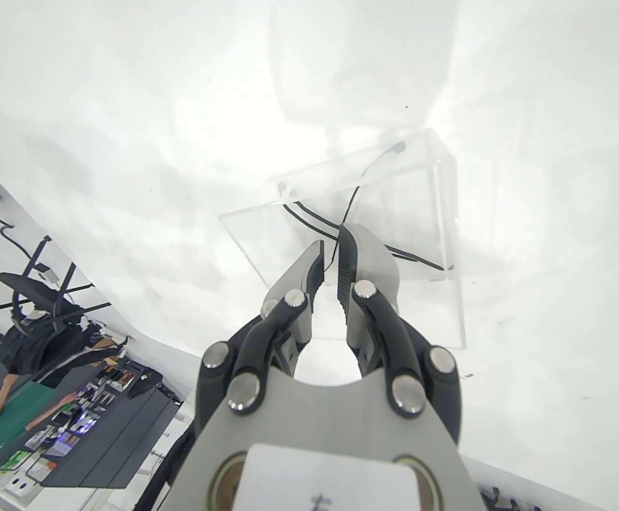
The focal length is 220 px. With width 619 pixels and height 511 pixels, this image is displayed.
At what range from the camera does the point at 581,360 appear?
13.7cm

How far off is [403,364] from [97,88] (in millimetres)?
211

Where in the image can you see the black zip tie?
(348, 208)

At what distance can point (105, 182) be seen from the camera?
174 mm

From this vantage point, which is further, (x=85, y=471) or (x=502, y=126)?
(x=85, y=471)

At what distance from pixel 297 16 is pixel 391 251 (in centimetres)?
11.5

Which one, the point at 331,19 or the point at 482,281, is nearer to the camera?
the point at 331,19

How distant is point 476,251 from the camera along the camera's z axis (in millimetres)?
116

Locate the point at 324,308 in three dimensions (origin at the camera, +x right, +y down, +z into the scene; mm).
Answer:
(-3, 60, 186)

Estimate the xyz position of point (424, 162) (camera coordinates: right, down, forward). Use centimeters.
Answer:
(4.4, -3.5, 9.9)

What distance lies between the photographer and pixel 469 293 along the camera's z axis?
0.133m

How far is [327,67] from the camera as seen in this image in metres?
0.089

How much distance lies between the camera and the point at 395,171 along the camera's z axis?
105mm

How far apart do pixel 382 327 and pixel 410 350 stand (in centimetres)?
1.1

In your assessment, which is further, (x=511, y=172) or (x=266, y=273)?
(x=266, y=273)

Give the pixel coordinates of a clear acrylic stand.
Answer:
(425,208)

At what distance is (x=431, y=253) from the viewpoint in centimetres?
12.4

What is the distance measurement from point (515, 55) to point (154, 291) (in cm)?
36.3

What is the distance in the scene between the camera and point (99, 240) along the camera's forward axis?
22.8cm
